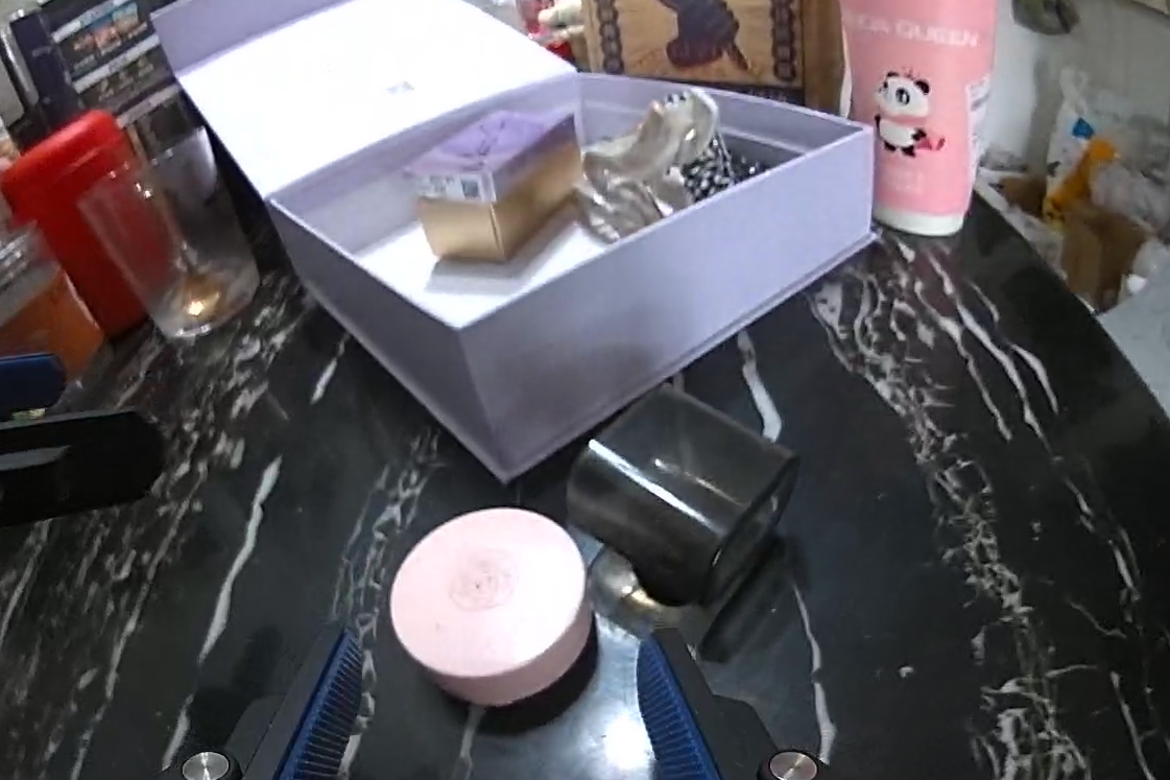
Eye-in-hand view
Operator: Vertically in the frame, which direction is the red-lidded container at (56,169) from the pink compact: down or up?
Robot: Up.
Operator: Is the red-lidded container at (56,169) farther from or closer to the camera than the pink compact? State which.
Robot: Farther.
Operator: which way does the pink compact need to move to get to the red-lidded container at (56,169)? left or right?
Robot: Left.
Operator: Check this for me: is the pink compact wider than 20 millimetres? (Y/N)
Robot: Y.
